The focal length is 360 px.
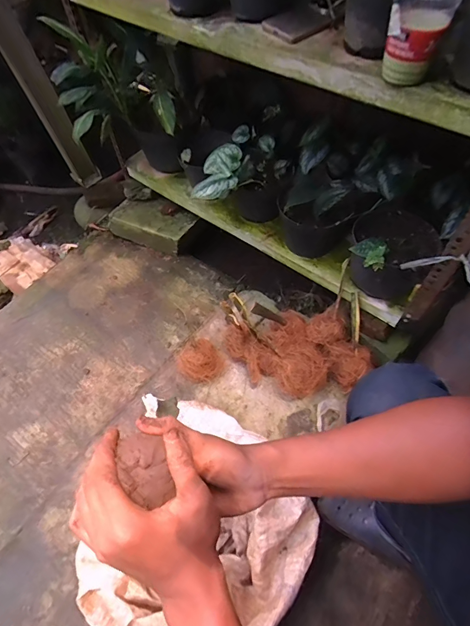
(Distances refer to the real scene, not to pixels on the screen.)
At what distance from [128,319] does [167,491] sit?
2.570ft

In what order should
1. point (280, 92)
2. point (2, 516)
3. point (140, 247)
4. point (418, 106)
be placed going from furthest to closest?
point (140, 247) → point (280, 92) → point (2, 516) → point (418, 106)

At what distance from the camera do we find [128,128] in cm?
103.4

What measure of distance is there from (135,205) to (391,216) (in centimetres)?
77.8

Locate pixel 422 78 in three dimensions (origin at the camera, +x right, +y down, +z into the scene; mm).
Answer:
(234, -294, 453)

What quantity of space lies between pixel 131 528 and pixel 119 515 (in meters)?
0.01

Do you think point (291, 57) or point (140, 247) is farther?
point (140, 247)

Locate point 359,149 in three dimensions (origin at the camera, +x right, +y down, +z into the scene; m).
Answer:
(0.271, -0.355, 0.788)

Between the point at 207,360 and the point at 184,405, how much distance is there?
11.7cm

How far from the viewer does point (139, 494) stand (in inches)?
11.60

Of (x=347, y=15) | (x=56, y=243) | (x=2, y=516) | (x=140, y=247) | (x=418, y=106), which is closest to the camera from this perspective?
(x=418, y=106)

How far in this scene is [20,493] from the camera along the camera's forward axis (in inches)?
31.75

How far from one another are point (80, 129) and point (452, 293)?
0.90 m

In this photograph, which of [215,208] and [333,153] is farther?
[215,208]

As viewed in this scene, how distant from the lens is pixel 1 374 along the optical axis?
3.252 feet

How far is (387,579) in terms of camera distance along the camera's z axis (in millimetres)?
678

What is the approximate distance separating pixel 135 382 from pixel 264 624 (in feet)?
1.84

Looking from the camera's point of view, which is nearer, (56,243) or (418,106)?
(418,106)

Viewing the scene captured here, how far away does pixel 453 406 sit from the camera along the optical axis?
355 mm

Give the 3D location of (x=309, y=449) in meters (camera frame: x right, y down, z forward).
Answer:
(0.072, 0.134, 0.356)

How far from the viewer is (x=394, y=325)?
0.83 metres

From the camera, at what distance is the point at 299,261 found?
91.2 centimetres

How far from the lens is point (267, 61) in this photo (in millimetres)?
578
